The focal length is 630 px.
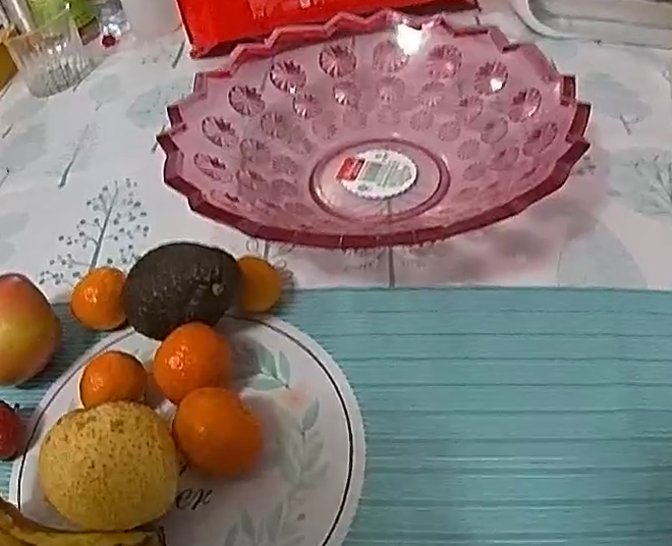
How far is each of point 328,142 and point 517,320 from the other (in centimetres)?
20.8

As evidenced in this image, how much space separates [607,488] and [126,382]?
0.254 meters

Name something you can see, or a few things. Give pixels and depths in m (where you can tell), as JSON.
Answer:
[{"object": "white plate", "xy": [293, 512], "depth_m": 0.285}, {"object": "yellow pear", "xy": [110, 467], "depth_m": 0.244}, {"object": "spotted banana", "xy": [18, 523], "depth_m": 0.247}, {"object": "empty pink glass bowl", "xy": [375, 130]}, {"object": "apple", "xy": [13, 326], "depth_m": 0.325}, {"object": "avocado", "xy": [181, 288], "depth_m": 0.319}]

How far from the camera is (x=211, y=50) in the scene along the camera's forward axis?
0.608m

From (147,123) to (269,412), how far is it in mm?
334

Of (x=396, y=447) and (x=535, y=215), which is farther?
(x=535, y=215)

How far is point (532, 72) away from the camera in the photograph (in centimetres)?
42.0

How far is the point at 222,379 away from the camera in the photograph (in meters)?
0.316

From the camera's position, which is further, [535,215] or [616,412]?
[535,215]

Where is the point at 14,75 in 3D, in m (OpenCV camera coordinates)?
(-0.400, -0.271, 0.698)

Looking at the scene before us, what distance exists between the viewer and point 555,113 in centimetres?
39.0

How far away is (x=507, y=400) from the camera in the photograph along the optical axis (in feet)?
1.028

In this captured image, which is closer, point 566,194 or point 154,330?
point 154,330

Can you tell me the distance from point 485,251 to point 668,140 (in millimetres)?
215

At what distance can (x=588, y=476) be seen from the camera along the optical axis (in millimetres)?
279

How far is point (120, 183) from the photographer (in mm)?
484

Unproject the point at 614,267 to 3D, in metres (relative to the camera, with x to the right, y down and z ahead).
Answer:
(0.175, -0.009, 0.367)

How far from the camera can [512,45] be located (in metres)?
0.432
